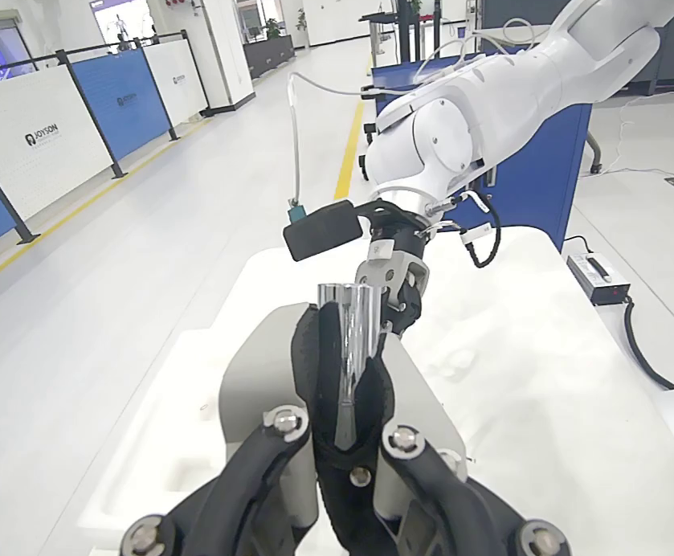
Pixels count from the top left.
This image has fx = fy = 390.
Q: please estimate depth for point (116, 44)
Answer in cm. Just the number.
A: 460.8
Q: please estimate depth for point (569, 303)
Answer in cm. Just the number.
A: 55.8
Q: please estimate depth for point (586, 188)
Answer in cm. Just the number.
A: 237.0
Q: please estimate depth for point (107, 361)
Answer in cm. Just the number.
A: 164.0
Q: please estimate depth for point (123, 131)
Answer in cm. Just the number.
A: 440.4
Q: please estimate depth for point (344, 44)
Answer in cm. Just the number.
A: 696.8
